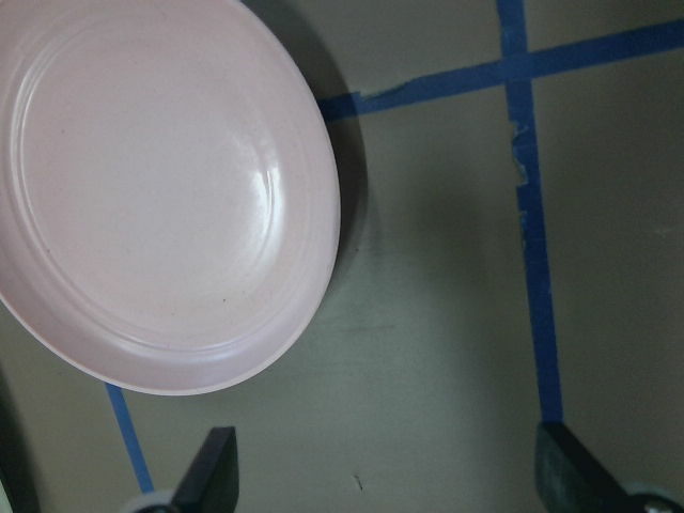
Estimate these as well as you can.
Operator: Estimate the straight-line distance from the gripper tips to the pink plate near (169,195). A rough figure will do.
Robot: 16 cm
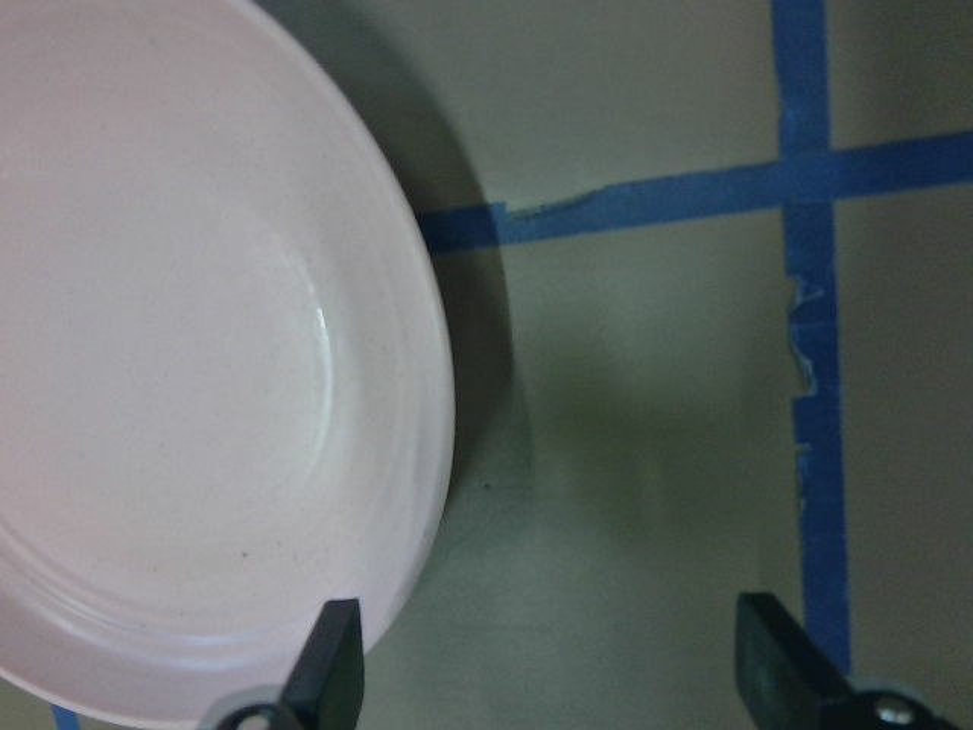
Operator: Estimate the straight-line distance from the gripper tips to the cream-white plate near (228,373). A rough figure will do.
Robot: 10 cm
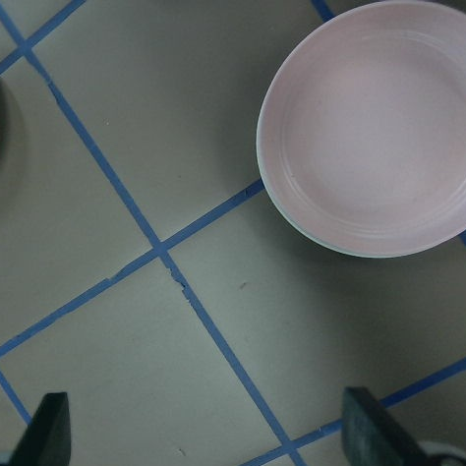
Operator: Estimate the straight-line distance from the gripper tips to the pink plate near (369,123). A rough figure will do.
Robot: 32 cm
